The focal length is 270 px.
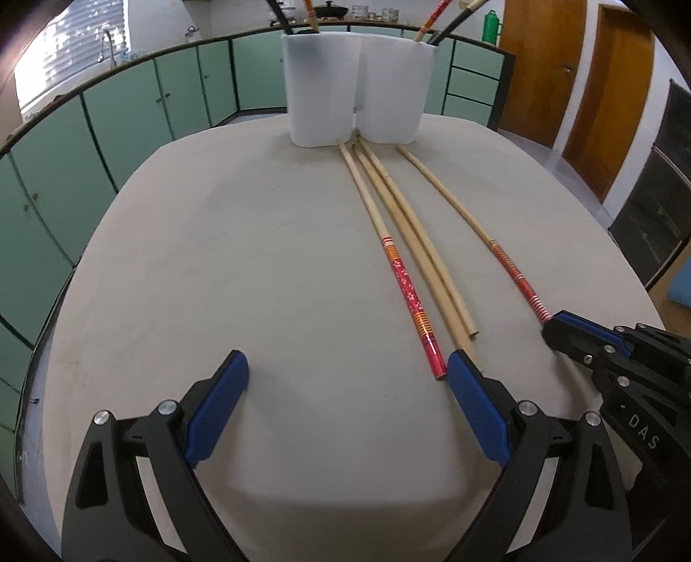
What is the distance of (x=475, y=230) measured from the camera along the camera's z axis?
0.175 m

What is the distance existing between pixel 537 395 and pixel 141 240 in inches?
11.32

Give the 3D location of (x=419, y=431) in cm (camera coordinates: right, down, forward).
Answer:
(3.1, 6.3, 9.8)

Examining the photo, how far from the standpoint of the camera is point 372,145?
0.828 ft

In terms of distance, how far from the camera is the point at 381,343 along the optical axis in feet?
0.403

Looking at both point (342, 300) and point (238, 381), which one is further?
point (342, 300)

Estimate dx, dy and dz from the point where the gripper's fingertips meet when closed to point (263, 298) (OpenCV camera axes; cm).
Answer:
(-4.5, -2.6, 0.5)

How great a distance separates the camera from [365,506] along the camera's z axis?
0.255 ft

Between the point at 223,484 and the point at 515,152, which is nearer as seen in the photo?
the point at 223,484

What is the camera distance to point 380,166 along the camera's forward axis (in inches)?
8.35

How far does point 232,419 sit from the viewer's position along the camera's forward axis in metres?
0.098

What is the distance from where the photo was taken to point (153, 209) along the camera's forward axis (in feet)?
0.617

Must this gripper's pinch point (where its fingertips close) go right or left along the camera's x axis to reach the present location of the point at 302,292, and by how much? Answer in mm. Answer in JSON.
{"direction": "left", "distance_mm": 23}

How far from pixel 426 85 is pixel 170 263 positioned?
0.910ft

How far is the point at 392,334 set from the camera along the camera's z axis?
4.95 inches

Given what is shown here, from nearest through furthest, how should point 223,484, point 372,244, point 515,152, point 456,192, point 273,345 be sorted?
point 223,484
point 273,345
point 372,244
point 456,192
point 515,152

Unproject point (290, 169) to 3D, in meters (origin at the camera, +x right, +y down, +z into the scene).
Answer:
(-0.051, -0.100, 0.216)

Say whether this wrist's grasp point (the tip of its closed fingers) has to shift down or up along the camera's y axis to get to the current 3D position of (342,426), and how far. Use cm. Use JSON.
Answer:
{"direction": "down", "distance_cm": 2.5}

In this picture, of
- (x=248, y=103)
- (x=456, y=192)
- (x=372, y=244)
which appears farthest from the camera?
(x=248, y=103)

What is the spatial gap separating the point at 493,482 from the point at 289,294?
0.140 m

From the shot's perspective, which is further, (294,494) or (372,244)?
(372,244)

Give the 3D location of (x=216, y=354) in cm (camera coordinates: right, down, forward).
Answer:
(-6.5, 3.5, 11.6)

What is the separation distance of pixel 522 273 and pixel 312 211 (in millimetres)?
153

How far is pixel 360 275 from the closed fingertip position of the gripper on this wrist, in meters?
0.043

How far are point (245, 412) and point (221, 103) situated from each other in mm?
2227

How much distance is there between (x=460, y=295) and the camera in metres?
0.140

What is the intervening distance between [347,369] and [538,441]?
84 millimetres
